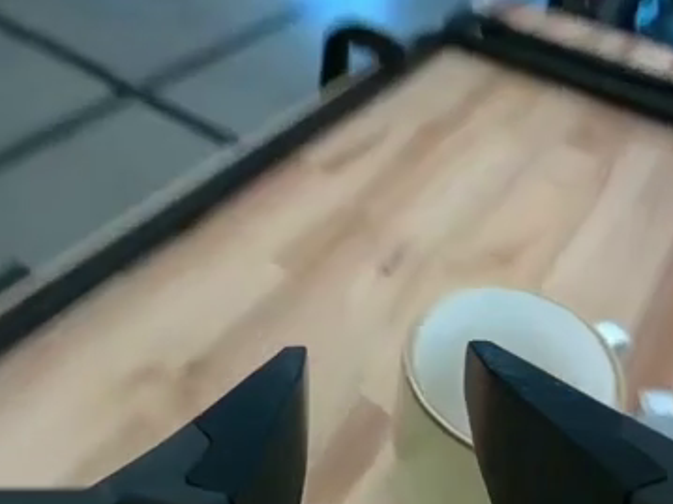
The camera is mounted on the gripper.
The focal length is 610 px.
Input: Would moving the gripper 30 cm in its pointing direction leave it still before the cream mug? True or false?
Output: False
Input: In this wrist-cam shot, is the cream mug right of the fingers? True or false?
Output: True
